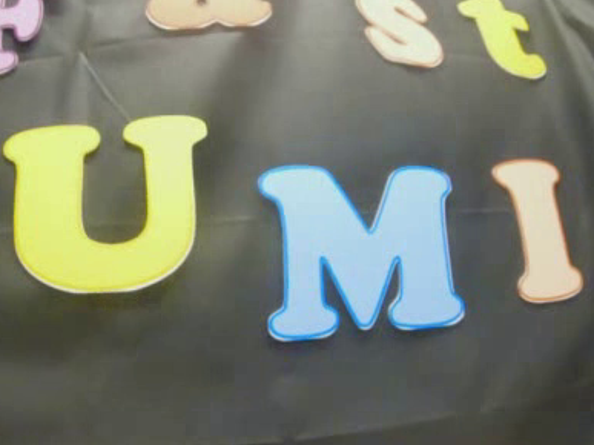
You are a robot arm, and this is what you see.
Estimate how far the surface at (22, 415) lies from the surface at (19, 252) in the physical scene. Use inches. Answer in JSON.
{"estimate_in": 12.2}

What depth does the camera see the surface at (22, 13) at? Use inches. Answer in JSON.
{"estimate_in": 35.3}

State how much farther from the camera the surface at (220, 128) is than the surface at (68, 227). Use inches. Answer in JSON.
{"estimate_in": 5.5}

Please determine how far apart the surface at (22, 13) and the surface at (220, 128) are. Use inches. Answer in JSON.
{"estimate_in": 22.3}

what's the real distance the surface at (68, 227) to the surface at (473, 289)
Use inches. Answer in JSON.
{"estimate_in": 29.0}

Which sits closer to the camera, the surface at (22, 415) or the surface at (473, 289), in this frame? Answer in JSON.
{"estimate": "surface at (22, 415)"}

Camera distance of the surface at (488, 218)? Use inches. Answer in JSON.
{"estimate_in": 37.0}

